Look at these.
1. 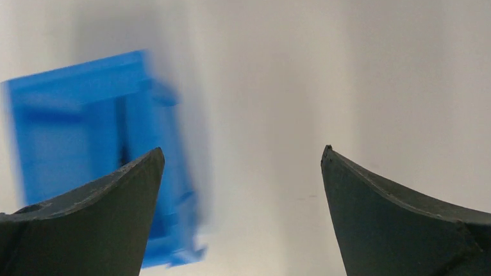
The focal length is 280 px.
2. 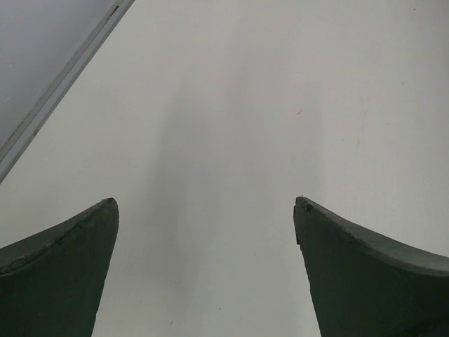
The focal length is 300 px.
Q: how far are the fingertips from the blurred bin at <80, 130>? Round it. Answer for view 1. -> About 0.30 m.
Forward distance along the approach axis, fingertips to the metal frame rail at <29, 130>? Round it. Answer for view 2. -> About 0.16 m.
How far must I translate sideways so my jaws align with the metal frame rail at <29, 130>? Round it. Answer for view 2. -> 0.19 m left.
